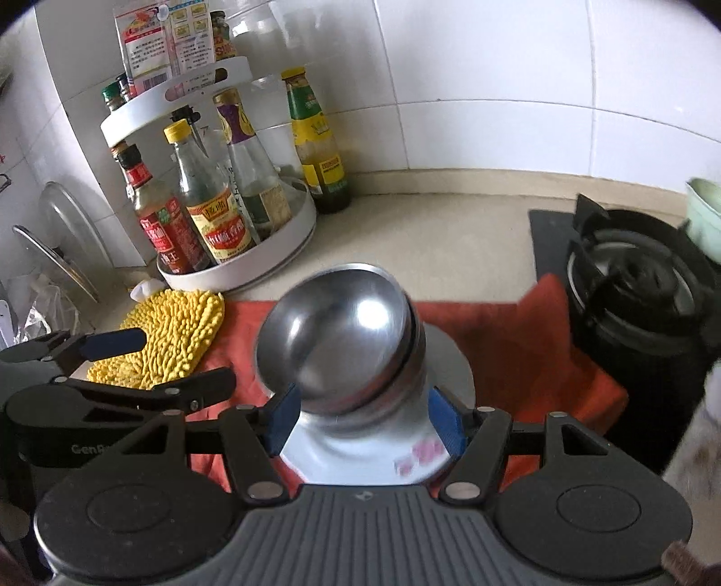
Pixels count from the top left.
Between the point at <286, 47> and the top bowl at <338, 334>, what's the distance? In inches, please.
19.3 inches
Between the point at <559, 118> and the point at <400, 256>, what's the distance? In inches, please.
13.3 inches
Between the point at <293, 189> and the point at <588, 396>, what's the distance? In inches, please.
19.6 inches
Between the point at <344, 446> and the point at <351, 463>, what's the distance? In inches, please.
0.6 inches
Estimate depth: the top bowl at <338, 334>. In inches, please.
9.7 inches
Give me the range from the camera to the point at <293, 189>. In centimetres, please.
51.7 centimetres
